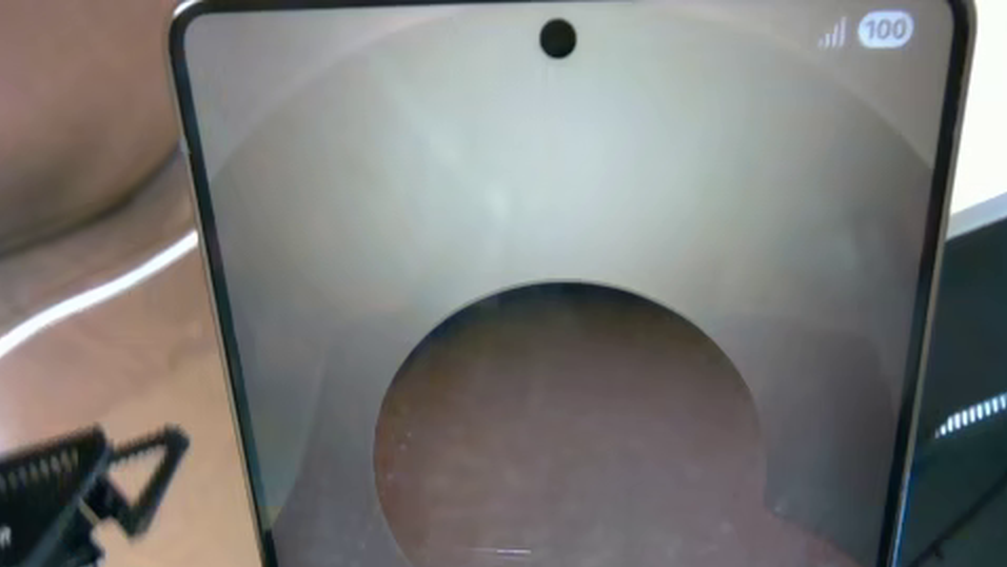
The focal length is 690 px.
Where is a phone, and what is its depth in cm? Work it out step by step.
Location: (571, 211)
Opposite edges: (232, 379), (917, 379)
Size in the image = 917 − 232 = 685 px
Actual size ≈ 7.8 cm
Distance = focal length × actual size / size in the image = 690 × 7.8 / 685 = 7.9 cm
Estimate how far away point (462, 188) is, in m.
0.07
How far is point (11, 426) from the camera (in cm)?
52.7
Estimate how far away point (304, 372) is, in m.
0.08
